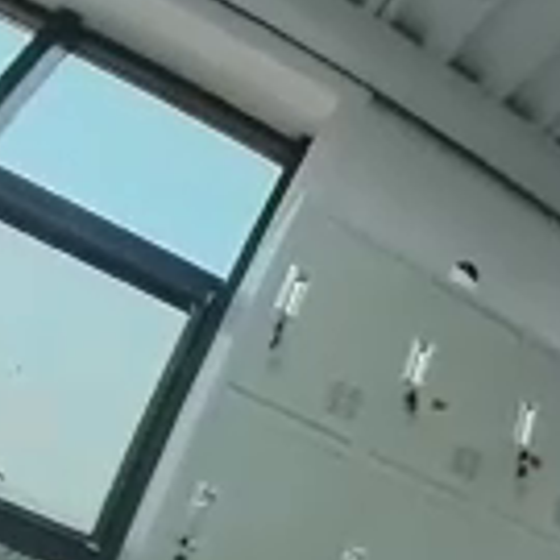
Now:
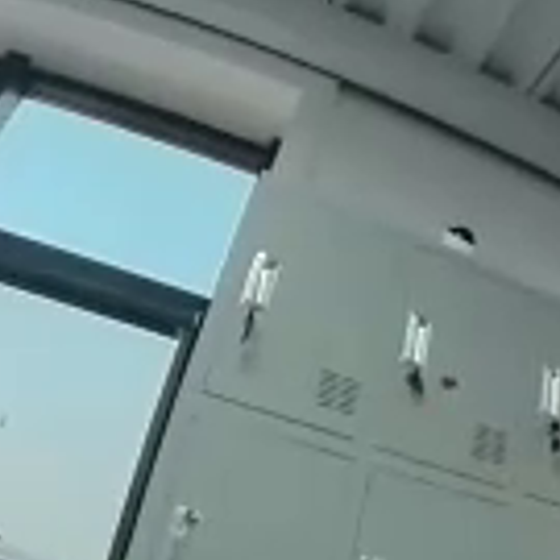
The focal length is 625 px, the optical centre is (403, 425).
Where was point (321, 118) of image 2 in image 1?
[351, 124]
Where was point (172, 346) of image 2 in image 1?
[183, 319]
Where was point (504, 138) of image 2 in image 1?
[517, 171]
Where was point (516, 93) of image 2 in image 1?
[534, 130]
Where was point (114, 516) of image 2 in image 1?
[111, 471]
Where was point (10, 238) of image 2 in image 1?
[42, 193]
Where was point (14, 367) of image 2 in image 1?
[33, 318]
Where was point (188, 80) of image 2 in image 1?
[232, 67]
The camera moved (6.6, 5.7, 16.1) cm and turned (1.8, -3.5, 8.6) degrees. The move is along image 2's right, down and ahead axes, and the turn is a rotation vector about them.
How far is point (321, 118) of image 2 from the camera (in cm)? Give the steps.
In image 1: (351, 124)
Lens distortion: too large to triangulate
Estimated depth ≈ 176.4 cm
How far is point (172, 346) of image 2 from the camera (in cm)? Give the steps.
In image 1: (183, 319)
Lens distortion: too large to triangulate
Estimated depth ≈ 170.0 cm
